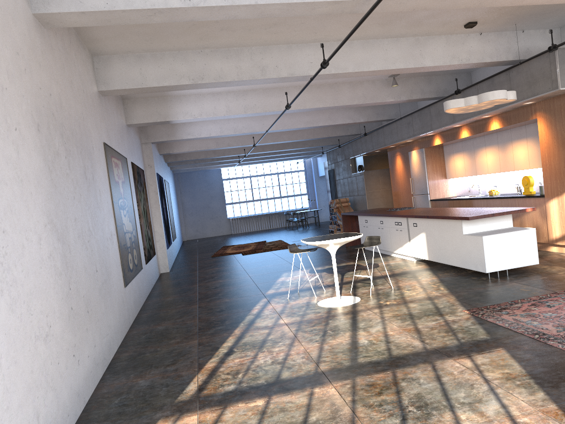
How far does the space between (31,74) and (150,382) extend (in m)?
2.93

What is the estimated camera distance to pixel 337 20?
687 cm

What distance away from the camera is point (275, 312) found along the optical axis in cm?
688

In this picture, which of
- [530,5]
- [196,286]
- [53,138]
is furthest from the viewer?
[196,286]

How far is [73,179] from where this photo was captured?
16.2ft

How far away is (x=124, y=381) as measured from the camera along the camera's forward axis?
4.80 m

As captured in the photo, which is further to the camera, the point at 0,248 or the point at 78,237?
the point at 78,237

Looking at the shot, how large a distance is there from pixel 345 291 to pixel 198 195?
19409 millimetres

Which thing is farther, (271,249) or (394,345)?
(271,249)

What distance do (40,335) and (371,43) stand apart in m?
6.56

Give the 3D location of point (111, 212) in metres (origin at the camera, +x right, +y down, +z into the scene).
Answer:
(-2.70, -0.15, 6.85)

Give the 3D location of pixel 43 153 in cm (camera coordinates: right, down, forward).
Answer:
(-216, -58, 406)

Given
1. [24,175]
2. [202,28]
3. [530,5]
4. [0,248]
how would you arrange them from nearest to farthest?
1. [0,248]
2. [24,175]
3. [202,28]
4. [530,5]

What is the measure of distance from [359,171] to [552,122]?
909cm

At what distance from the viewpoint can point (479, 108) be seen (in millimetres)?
8132

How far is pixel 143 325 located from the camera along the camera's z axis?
712 cm

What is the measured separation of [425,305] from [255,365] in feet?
8.34

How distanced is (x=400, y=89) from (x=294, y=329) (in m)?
7.24

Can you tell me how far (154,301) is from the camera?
900 centimetres

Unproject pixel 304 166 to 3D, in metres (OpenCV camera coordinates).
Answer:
(0.08, -3.13, 27.20)

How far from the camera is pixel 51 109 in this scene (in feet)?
14.8

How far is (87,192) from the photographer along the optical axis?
5519 mm

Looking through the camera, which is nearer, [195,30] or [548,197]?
[195,30]
